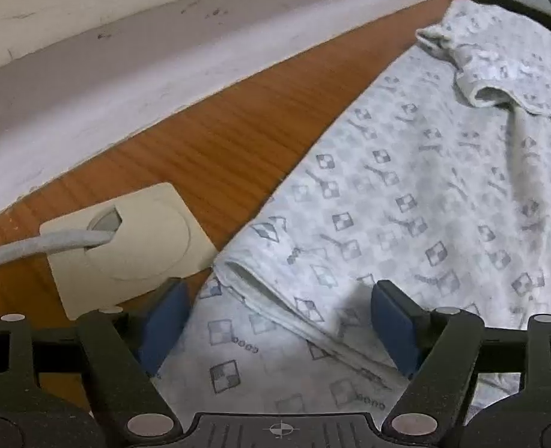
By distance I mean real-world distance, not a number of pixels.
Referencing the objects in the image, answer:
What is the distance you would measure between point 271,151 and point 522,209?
0.134m

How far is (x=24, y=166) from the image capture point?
0.188 meters

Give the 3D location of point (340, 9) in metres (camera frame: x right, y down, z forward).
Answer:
(0.054, -0.177, 0.343)

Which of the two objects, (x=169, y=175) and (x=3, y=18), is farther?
(x=169, y=175)

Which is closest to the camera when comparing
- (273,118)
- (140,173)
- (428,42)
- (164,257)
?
(164,257)

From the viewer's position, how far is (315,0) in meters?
0.309

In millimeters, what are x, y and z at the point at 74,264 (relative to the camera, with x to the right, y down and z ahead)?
(-82, 18, 173)

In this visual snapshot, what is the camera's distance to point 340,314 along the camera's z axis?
15.6 centimetres

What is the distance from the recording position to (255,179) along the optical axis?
0.221 m

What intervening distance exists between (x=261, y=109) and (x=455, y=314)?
19.3 cm

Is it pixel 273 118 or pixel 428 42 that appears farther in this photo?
pixel 428 42

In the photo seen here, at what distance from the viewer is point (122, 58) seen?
7.99 inches

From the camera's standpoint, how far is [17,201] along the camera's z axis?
0.192 m

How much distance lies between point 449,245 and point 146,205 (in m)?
0.134

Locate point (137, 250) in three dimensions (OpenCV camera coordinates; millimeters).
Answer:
(-57, 12, 183)

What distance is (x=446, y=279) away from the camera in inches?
6.65

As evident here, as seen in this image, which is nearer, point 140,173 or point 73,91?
point 73,91

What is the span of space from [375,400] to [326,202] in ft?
0.301

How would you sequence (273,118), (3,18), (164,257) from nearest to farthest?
(3,18) → (164,257) → (273,118)

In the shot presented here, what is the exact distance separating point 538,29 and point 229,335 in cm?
41.7

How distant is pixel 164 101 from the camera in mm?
244

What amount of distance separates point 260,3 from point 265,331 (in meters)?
0.208

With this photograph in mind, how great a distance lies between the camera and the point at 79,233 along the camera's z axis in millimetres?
178
